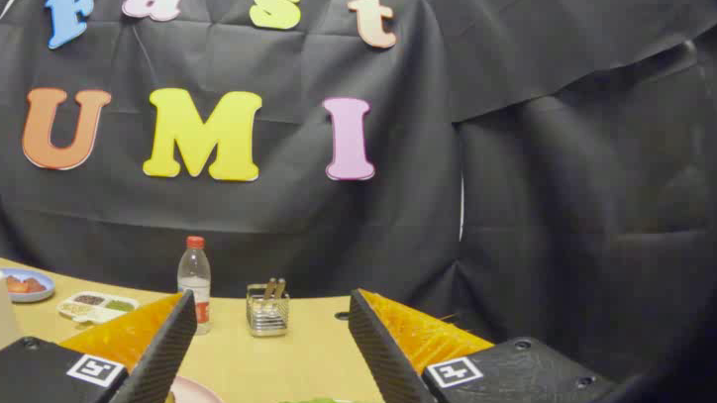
What's the range from the camera to point (45, 231)? I need it in centimetres. Just the number.

62.0

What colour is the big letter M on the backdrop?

The letter M is yellow.

Check whether the distance from the camera to point (515, 147) exceeds 220 cm. Answer yes or no.

No.

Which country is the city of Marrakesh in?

Morocco

the depth at the tabletop at pixel (278, 374)? I need it in centimetres. Just the number.

42.8

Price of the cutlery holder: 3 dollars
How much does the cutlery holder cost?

3 dollars

Measured from the camera, is point (101, 255) farther than point (297, 49)? Answer yes or no.

No.

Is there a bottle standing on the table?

Yes, there is.

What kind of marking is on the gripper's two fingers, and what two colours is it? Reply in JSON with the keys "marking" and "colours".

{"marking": "square fiducial tag", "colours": ["black", "white"]}

